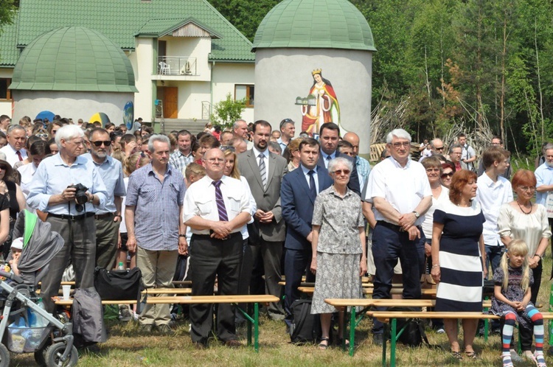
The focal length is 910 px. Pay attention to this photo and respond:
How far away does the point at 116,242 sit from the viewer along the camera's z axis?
9.88m

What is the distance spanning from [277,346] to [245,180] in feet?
5.61

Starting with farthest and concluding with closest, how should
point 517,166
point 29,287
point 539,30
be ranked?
point 539,30
point 517,166
point 29,287

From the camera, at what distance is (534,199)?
22922mm

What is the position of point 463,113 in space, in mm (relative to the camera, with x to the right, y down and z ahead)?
(11019, -4108, 53562)

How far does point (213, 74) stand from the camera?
52.7m

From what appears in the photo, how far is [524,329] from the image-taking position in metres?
8.56

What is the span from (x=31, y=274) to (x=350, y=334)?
3039 mm

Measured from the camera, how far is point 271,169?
34.3 ft

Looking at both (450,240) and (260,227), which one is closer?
(450,240)

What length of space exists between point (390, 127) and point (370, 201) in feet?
139

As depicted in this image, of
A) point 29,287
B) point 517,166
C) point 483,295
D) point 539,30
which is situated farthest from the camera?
point 539,30

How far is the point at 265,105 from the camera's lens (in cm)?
3234

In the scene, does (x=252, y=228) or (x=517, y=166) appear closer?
(x=252, y=228)

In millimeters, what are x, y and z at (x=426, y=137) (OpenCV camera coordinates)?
(9439, -2899, 57156)

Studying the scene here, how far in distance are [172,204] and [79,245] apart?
5.23 feet

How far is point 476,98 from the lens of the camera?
5172 centimetres

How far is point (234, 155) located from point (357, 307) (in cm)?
221

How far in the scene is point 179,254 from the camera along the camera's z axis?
10375mm

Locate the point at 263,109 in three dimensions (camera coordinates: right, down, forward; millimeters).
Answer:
(-461, -2645, 32438)

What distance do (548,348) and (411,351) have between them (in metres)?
1.45

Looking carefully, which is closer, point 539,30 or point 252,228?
point 252,228

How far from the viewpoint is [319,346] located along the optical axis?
904cm
